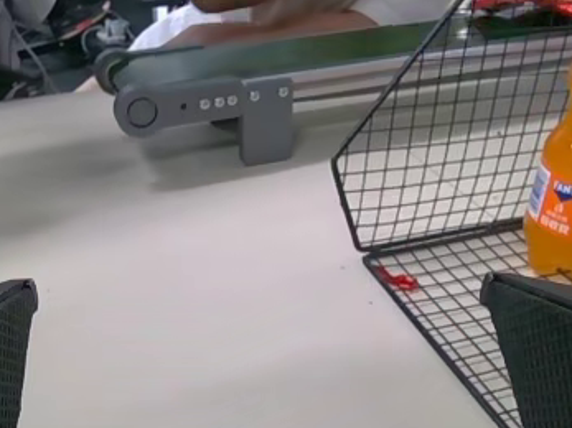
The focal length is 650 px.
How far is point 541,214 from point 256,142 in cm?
22.0

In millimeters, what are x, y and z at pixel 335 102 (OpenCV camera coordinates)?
(42, -98, 598)

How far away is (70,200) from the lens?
477 mm

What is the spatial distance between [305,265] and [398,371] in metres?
0.101

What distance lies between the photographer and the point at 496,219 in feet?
1.483

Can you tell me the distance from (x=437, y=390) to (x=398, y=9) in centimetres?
72.4

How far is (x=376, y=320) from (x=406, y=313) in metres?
0.017

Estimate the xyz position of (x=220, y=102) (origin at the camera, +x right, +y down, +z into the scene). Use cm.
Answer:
(-5.0, -8.2, 49.1)

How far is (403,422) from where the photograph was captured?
297 mm

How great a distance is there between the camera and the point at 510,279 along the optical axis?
0.095m

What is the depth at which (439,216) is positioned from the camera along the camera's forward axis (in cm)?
45.5

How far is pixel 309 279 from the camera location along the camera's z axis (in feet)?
1.286

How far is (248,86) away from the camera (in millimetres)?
498

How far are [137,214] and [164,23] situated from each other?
2.004 ft

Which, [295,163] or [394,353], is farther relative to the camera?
[295,163]

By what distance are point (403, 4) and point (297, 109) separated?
41.2 cm

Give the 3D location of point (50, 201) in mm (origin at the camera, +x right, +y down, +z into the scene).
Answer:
(-177, -10, 475)

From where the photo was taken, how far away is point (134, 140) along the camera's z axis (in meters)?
0.569

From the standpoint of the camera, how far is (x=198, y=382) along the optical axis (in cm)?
31.4
